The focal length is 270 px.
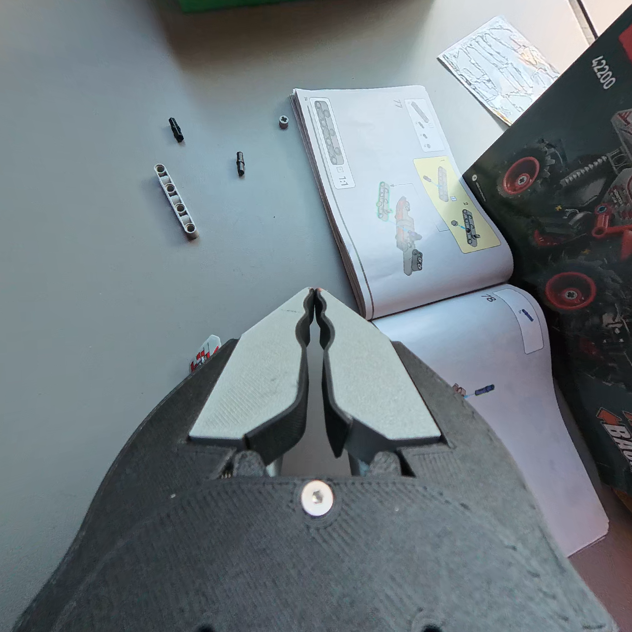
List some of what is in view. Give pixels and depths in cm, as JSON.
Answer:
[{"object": "open instruction booklet", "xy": [393, 205], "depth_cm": 20.6}, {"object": "grey table", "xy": [85, 273], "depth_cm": 16.8}, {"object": "grey straight beam", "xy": [176, 201], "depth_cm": 18.3}, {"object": "sticker sheet", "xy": [499, 65], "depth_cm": 26.6}, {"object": "small grey bush", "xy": [283, 121], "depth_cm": 21.3}]

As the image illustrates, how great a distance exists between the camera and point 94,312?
164 mm

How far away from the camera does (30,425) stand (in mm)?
147

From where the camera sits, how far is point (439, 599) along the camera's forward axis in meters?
0.039

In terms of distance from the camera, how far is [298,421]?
0.248 ft

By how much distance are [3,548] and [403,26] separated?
0.482 meters

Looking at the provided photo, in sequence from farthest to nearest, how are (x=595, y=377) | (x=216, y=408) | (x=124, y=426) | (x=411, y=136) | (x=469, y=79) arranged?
(x=469, y=79), (x=411, y=136), (x=595, y=377), (x=124, y=426), (x=216, y=408)

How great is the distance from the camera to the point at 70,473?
0.146 m

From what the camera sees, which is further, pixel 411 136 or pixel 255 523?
pixel 411 136

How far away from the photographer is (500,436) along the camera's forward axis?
0.188 meters

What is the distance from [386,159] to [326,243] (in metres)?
0.090

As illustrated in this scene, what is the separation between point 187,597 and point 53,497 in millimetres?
171

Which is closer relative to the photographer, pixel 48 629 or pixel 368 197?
pixel 48 629

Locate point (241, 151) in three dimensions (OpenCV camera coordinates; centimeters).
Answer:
(-5.5, -12.2, 19.7)

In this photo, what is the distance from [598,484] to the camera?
196mm

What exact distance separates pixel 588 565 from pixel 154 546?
0.289 metres

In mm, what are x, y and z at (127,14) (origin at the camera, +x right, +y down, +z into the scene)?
(-148, -236, 208)

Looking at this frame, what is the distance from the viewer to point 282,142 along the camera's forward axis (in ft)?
0.690
